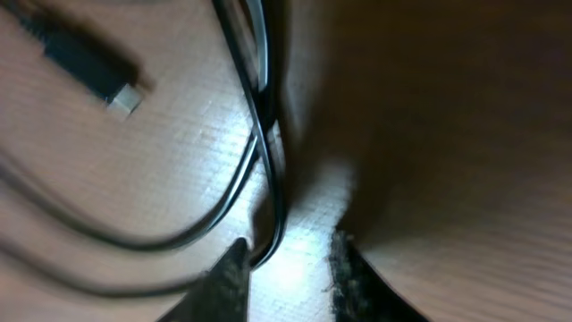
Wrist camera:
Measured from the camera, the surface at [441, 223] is 8 cm away.
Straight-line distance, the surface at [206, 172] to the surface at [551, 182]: 10 cm.
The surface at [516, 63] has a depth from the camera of 6 cm.
